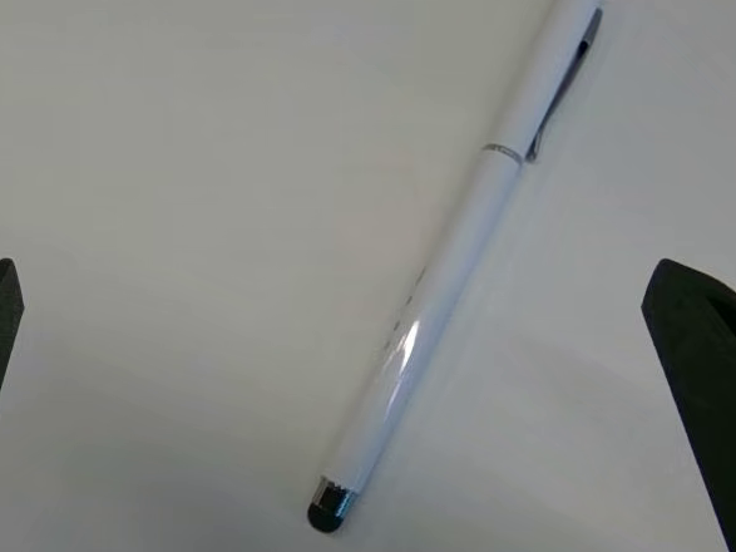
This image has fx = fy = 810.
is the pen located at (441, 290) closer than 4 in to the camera no
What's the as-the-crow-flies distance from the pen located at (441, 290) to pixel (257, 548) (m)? Just about 0.075 m.
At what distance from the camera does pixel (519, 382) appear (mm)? Estimated at 193 mm.
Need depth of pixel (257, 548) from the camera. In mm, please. 183 mm.
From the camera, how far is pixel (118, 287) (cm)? 20.2 cm.
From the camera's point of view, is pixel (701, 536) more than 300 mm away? no
